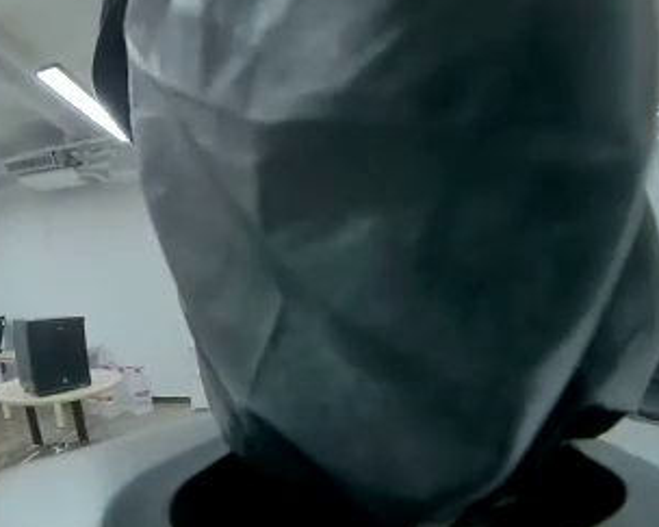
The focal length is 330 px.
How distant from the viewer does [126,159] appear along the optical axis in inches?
156.09

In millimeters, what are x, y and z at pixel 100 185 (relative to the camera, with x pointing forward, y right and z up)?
(4279, -3257, 1032)

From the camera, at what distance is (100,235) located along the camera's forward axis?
4201 millimetres

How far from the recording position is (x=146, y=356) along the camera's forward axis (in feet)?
13.187

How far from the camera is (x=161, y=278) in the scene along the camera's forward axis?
4142 millimetres

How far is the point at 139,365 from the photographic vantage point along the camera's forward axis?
400.5cm

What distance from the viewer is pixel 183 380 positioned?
3982mm

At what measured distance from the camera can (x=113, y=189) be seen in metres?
4.269

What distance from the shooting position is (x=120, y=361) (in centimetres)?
400.7

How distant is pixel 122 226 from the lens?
4215mm
